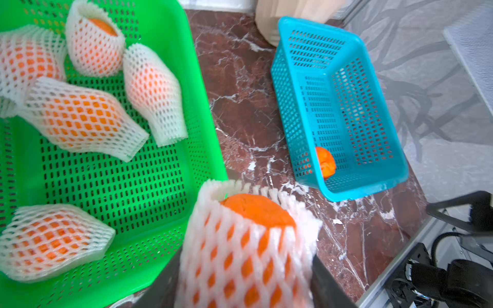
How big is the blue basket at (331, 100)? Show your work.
Real size ~ 35.2 cm
Opposite edges: (311, 21), (358, 197)
Size in pixels = sqrt((358 - 311)**2 + (197 - 21)**2) = 182 px
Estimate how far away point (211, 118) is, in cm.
23.6
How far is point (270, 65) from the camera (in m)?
0.449
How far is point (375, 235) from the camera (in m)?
0.439
